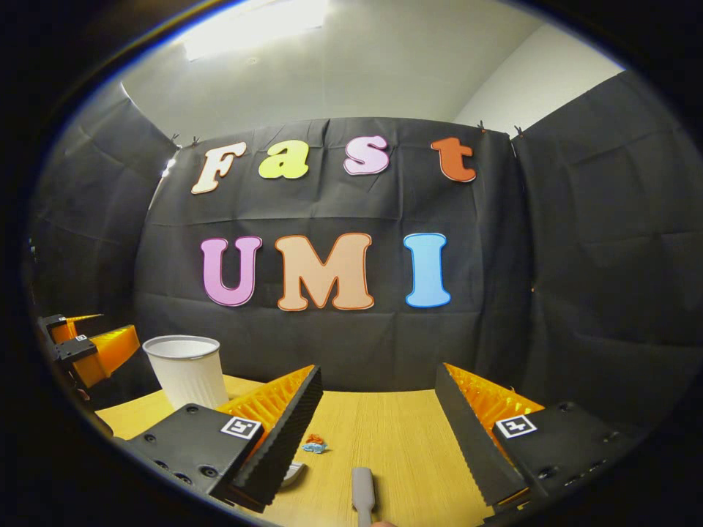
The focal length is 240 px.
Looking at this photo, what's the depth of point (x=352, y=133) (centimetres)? 84.3 cm.
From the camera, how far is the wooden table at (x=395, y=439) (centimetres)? 39.2 cm.
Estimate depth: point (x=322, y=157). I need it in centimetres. 83.5 cm.
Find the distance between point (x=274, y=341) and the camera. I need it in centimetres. 74.1 cm.
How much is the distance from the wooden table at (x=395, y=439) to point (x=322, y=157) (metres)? 1.021 m.
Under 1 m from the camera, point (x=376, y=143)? Yes.
